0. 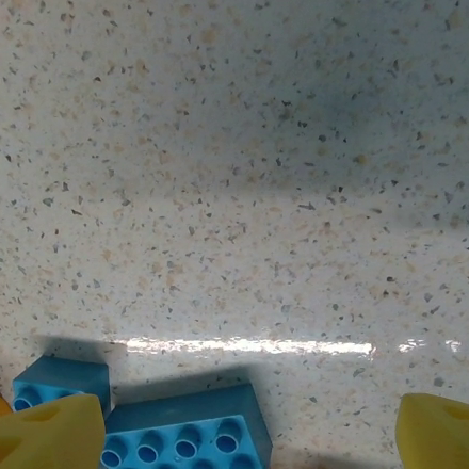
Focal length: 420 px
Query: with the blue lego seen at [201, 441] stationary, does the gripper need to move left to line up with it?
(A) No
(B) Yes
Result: (B) Yes
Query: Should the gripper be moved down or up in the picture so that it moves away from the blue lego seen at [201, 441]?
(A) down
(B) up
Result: (B) up
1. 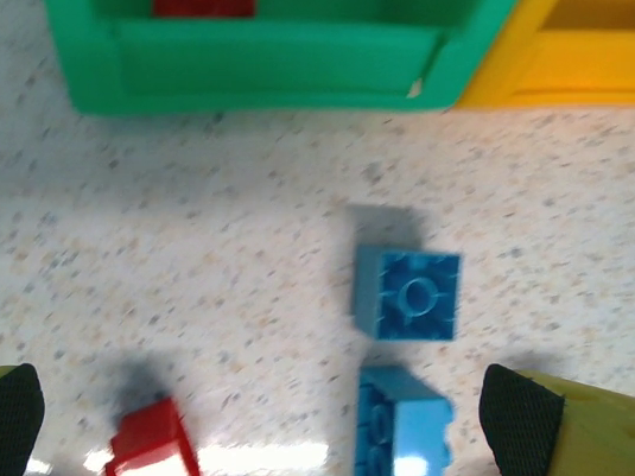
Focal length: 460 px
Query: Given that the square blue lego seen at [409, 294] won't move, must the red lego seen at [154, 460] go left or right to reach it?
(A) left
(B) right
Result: (B) right
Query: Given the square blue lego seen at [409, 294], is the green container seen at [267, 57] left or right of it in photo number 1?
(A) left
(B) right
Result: (A) left
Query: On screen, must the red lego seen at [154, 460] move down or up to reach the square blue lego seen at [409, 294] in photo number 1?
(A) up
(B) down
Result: (A) up
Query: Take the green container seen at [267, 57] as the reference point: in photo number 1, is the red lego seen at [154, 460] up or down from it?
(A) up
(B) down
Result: (B) down
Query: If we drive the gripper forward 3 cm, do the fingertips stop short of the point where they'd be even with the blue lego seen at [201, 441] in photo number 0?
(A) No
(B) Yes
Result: (B) Yes
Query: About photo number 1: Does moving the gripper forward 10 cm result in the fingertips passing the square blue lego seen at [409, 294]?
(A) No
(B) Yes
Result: (B) Yes
